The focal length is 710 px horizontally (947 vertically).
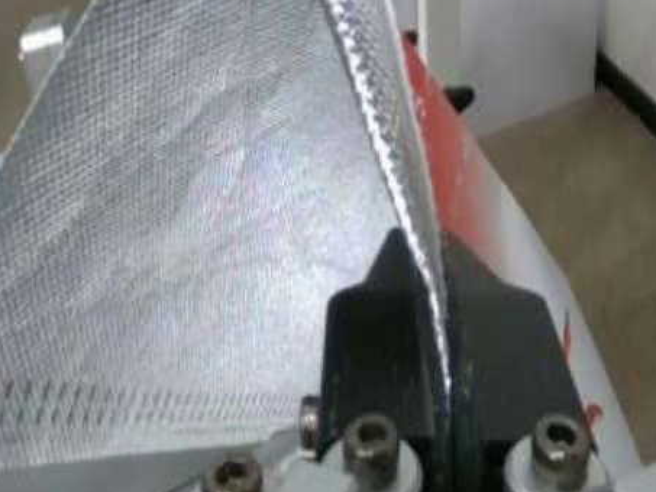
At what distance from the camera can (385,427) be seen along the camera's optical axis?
94 mm

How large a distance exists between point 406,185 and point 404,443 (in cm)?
3.7

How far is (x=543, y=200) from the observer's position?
53.35 inches

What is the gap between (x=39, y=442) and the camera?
167 millimetres

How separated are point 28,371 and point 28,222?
0.085 ft

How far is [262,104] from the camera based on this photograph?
0.548ft

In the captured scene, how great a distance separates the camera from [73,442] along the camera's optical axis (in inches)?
6.69

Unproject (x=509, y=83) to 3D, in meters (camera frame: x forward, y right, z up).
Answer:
(1.500, 0.391, 0.263)

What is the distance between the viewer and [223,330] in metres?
0.18

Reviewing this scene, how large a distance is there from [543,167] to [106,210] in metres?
1.35

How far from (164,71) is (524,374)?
0.10 meters

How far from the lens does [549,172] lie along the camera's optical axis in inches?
55.50

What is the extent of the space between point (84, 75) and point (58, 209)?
0.02 m

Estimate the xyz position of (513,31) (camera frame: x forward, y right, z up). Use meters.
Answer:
(1.448, 0.387, 0.335)

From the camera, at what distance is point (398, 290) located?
4.68 inches

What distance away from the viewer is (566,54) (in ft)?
4.97

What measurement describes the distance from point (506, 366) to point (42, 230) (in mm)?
109

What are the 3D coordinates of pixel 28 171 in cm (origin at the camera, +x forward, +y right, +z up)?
(15.9, -6.6, 1.2)
